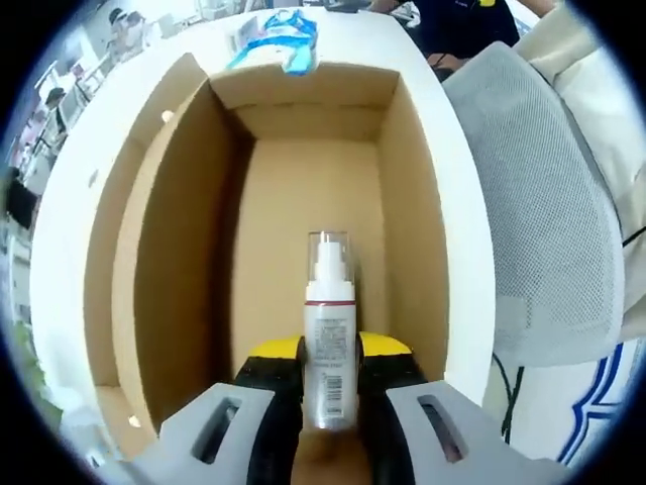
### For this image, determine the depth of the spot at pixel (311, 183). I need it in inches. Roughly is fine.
about 7 in

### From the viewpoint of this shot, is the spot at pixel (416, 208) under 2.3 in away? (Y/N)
N

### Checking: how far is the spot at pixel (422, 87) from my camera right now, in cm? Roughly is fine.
about 25 cm

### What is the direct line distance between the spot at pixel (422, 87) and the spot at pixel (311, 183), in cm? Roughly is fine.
about 26 cm

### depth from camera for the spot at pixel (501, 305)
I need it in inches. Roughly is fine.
about 7 in

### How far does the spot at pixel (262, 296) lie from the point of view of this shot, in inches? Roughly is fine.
about 6 in

